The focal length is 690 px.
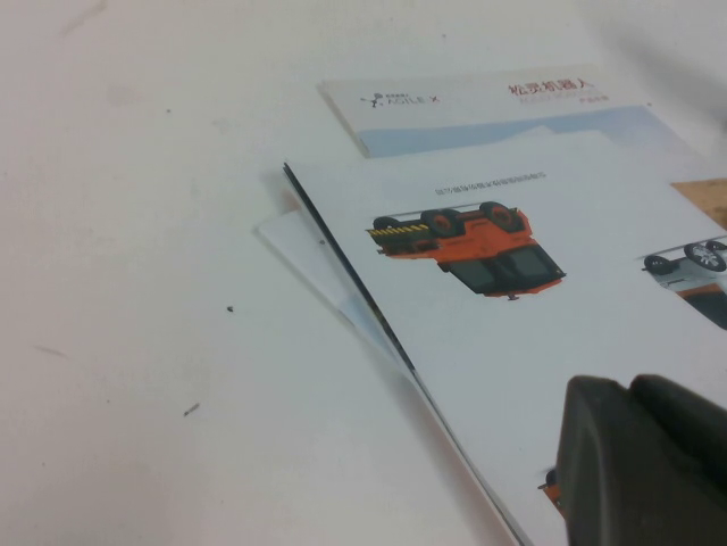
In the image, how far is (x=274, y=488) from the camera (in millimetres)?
231

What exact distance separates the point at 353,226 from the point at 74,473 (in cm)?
15.3

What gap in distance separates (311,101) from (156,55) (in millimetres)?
90

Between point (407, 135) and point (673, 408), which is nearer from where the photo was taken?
point (673, 408)

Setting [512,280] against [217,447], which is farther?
[512,280]

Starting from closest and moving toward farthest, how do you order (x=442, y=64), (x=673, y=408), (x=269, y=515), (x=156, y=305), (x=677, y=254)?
(x=673, y=408) < (x=269, y=515) < (x=156, y=305) < (x=677, y=254) < (x=442, y=64)

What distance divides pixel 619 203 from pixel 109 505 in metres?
0.28

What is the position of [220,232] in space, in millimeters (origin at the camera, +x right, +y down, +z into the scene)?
(-64, -21, 306)

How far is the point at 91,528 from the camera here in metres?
0.22

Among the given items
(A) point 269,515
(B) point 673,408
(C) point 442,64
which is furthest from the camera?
(C) point 442,64

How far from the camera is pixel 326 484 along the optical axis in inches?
9.23

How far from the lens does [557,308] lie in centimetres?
30.3

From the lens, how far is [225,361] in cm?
26.2

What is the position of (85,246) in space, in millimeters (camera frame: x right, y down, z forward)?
(-117, -14, 291)

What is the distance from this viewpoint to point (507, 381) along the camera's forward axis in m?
0.27

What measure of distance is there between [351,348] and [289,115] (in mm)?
159

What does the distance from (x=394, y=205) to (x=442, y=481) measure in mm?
143

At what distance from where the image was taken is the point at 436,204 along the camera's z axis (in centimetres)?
34.3

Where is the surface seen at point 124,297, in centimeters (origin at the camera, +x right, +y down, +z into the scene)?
(-9.6, 0.7, 27.6)

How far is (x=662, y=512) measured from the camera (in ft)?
0.26

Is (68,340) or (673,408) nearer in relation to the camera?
(673,408)

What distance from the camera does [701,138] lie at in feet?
1.44

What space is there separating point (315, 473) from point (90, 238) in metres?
0.14
